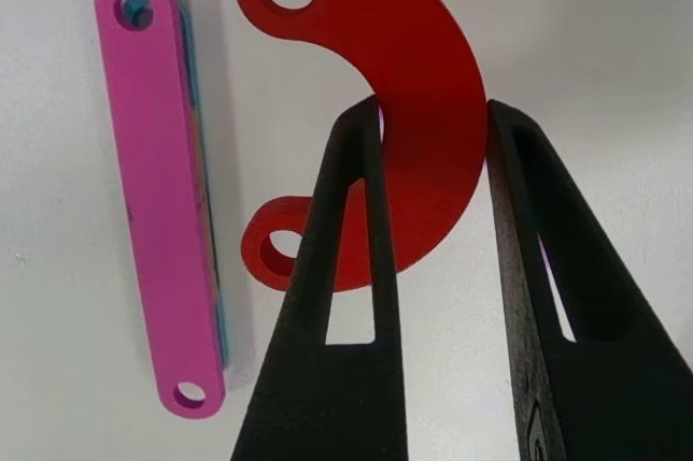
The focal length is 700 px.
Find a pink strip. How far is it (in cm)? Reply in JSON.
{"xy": [163, 189], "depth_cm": 18.0}
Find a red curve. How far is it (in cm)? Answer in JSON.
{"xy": [393, 94], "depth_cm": 12.3}
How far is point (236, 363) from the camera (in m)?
0.212
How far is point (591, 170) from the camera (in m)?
0.179
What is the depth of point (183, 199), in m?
0.180
